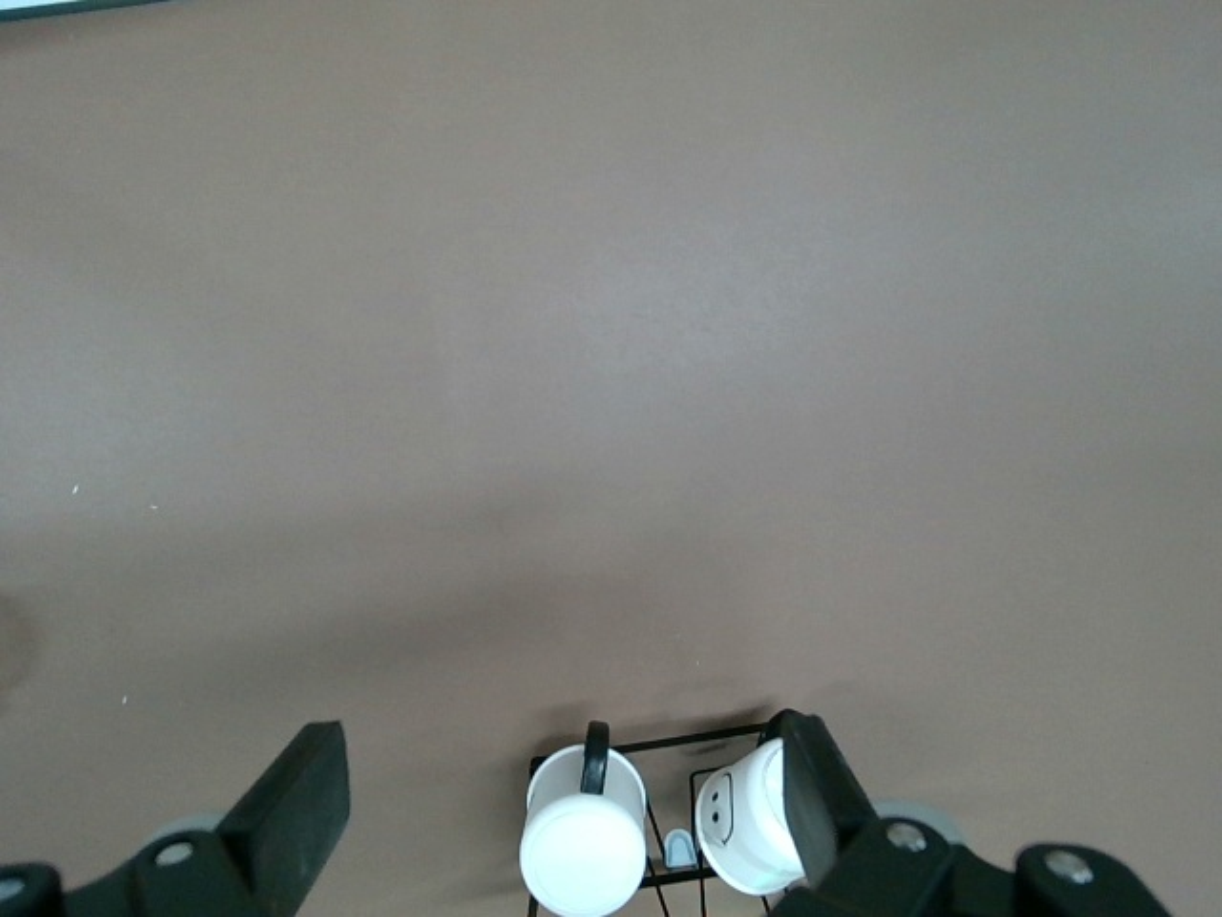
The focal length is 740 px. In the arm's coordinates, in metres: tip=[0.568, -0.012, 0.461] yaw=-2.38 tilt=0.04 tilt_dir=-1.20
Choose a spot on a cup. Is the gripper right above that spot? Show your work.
Cup: at (583, 835)
Spot straight below the gripper: (590, 487)
Offset right in the image: about -0.006 m
Offset up in the image: about -0.212 m
Image right, in the arm's axes = (cos(yaw), sin(yaw)) = (cos(-2.38), sin(-2.38)) = (-0.724, -0.690)
Image up, in the arm's axes = (-sin(yaw), cos(yaw)) = (0.690, -0.724)
Move = offset right * image right + offset up * image up = -0.006 * (-0.724, -0.690) + (-0.212) * (0.690, -0.724) = (-0.142, 0.158) m
New position = tip + move = (0.568, -0.012) + (-0.142, 0.158) = (0.426, 0.146) m
Length of the move = sqrt((-0.142)^2 + 0.158^2) = 0.212 m
Lined up (within 0.02 m)? 0.212 >= 0.02, so no
